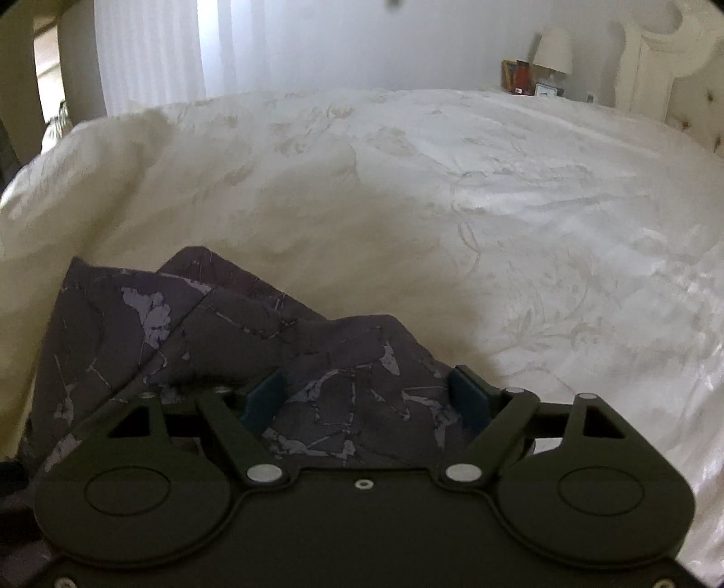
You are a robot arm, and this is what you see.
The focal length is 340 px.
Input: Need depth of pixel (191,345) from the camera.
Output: It's roughly 12.7 centimetres from the lens.
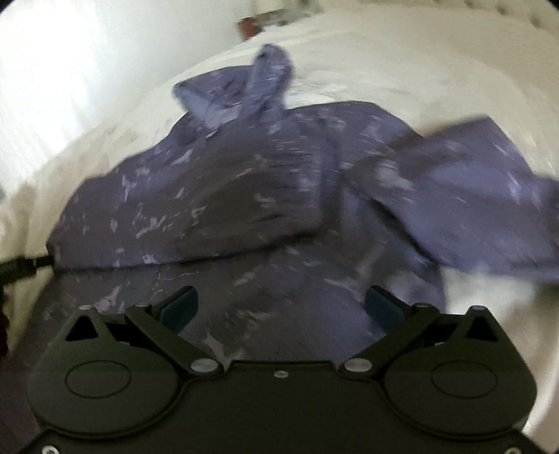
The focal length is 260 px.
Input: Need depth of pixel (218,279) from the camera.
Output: It's roughly 19.1 centimetres from the lens.
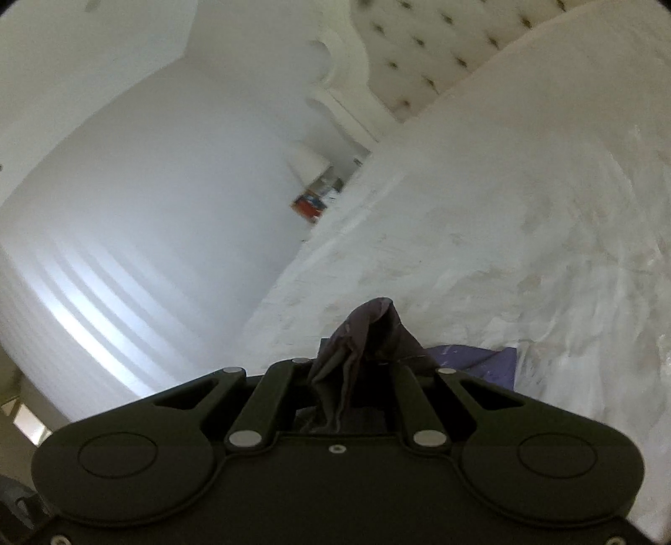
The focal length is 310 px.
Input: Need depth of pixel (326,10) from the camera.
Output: It's roughly 91.5 centimetres from the lens.
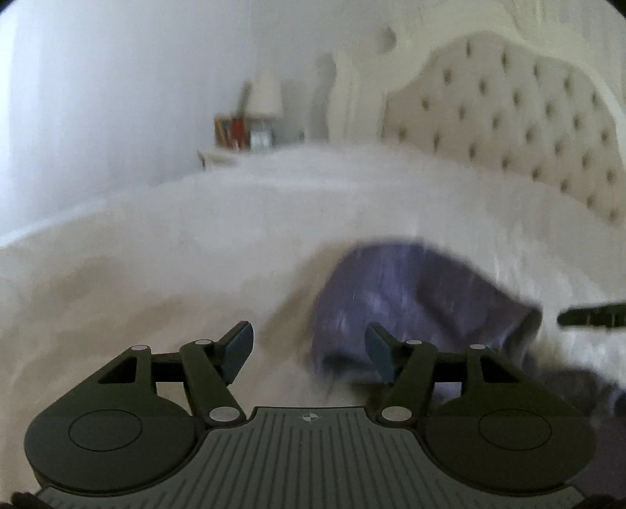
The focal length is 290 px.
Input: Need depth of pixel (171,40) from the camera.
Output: It's roughly 92.0 centimetres from the lens.
